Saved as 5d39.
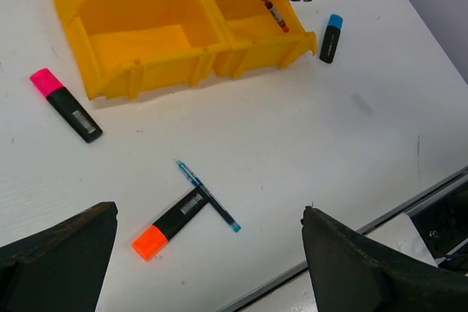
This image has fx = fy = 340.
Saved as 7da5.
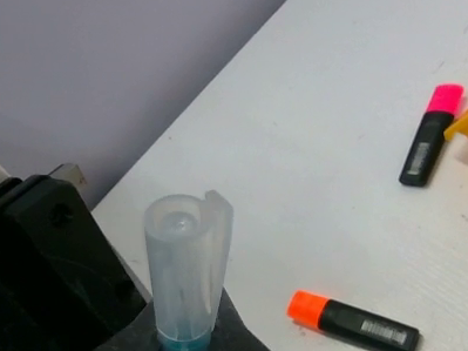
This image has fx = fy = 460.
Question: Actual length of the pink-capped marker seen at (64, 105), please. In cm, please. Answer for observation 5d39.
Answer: 10.8

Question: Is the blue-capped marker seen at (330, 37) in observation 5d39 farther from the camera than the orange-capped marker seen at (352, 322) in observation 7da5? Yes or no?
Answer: yes

